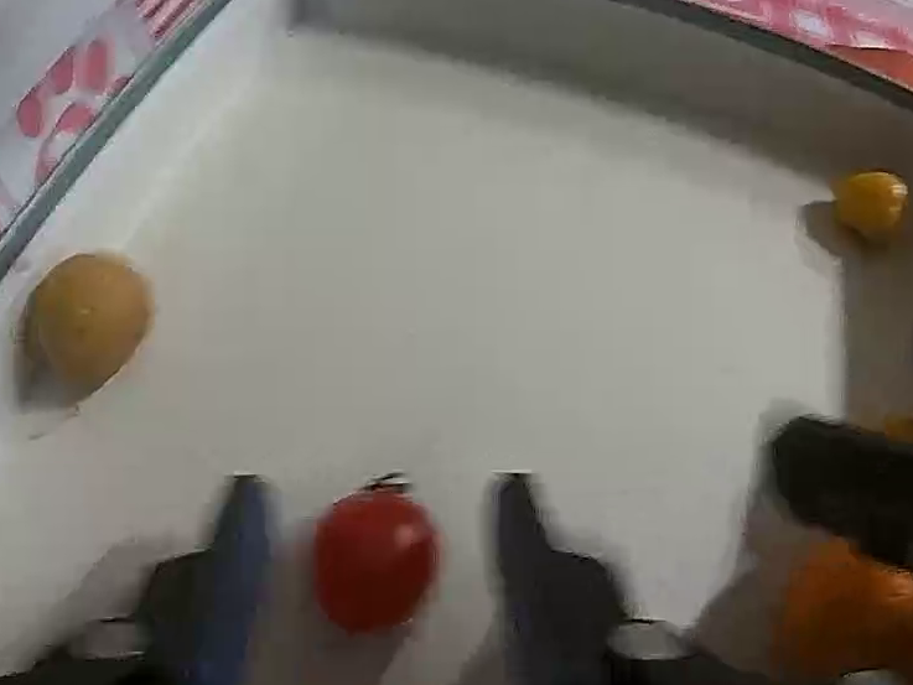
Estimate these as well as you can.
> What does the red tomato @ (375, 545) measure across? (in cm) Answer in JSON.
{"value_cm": 2.1}
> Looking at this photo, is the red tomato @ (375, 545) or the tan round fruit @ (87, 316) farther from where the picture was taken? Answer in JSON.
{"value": "tan round fruit"}
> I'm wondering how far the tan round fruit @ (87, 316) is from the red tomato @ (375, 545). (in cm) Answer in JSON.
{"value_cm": 7.5}
